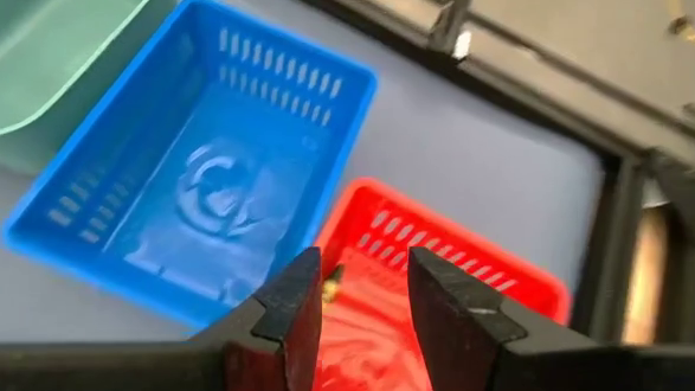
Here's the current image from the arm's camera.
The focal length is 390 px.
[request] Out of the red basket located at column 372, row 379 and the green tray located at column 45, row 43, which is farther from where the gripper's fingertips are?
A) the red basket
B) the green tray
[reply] B)
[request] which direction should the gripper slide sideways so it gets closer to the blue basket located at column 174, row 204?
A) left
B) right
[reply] A)
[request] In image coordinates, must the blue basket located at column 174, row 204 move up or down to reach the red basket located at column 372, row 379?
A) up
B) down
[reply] B)
